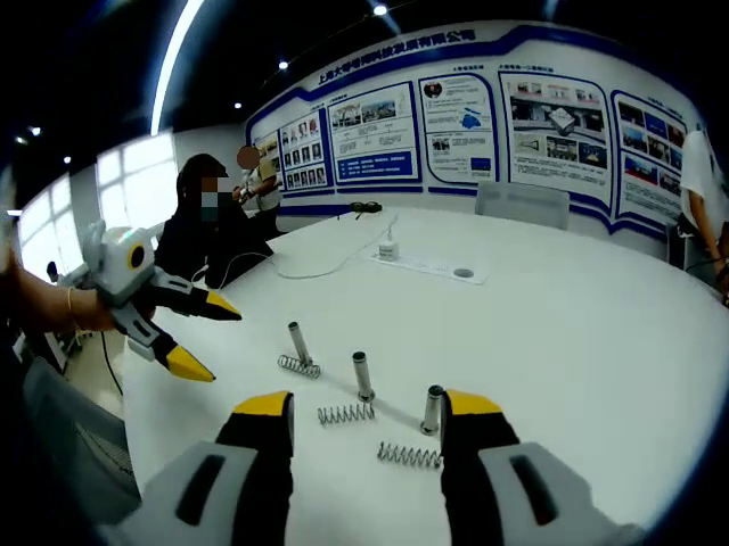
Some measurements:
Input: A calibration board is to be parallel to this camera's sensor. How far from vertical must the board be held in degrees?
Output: 24 deg
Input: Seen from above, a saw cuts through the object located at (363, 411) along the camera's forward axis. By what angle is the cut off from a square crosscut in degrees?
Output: 5 deg
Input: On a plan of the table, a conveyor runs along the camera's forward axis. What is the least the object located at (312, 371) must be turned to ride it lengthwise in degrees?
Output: 64 deg
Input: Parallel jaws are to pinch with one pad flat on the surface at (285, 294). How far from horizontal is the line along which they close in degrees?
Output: 90 deg
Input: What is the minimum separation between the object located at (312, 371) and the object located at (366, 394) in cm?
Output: 5.7 centimetres
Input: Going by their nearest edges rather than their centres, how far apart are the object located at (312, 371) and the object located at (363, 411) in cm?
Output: 4.7 centimetres
